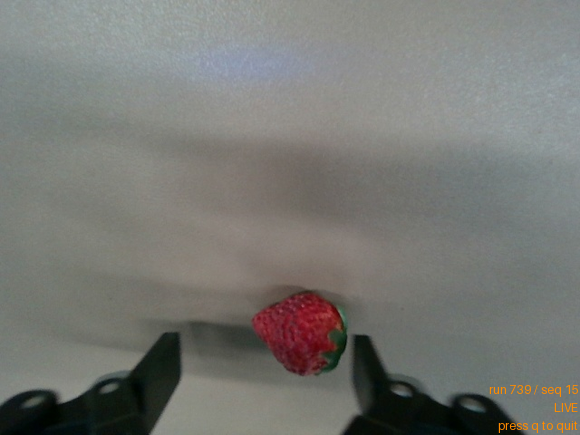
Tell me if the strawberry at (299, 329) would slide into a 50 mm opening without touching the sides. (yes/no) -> yes
